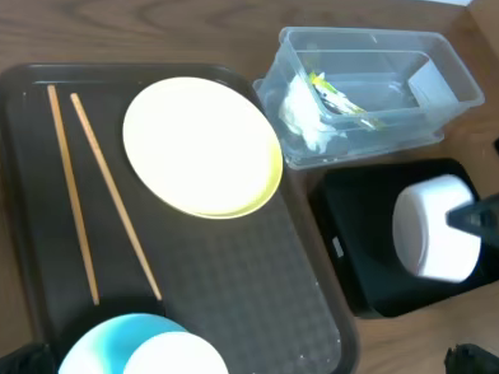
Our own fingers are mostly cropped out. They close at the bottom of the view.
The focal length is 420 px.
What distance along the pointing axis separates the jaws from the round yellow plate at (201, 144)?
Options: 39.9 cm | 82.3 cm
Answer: 39.9 cm
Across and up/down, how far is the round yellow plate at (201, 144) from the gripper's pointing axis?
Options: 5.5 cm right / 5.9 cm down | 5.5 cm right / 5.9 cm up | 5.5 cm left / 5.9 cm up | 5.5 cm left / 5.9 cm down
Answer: 5.5 cm left / 5.9 cm down
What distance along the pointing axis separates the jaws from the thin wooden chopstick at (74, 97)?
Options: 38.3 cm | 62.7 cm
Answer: 38.3 cm
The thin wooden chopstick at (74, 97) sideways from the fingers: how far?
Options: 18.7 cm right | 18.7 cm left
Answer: 18.7 cm left
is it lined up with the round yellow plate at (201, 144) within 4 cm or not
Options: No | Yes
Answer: No
